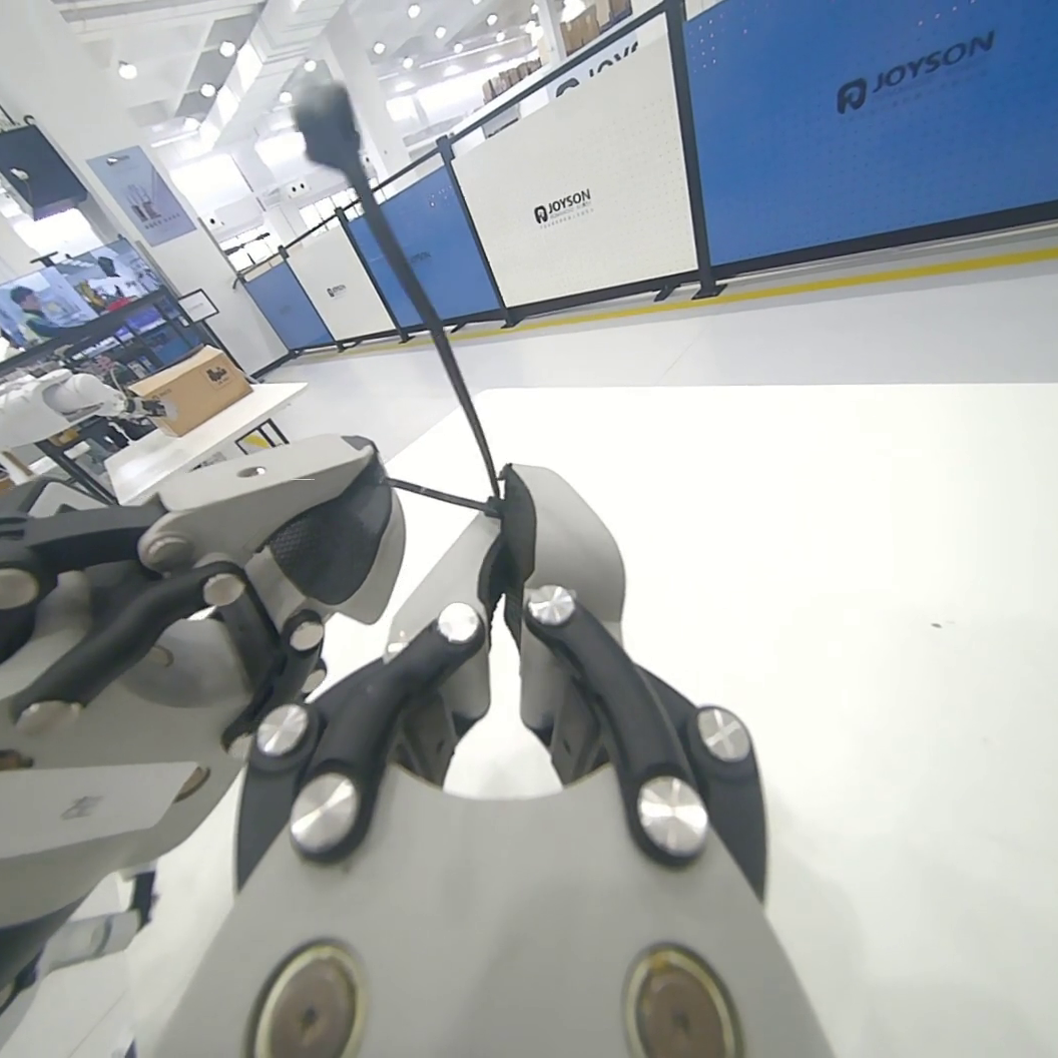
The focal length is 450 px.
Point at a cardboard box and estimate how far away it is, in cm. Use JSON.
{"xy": [192, 390], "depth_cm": 144.5}
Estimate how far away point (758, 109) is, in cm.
173.9
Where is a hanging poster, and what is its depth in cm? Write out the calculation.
Position in the image: (142, 196)
Edge pixels: (122, 209), (162, 179)
Size in pixels = √((162 − 122)² + (209 − 179)²) = 50 px
Actual size ≈ 46.1 cm
Distance = focal length × actual size ÷ size in pixels = 450 × 46.1 ÷ 50 = 414.9 cm
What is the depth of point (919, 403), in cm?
32.6
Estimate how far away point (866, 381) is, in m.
1.357
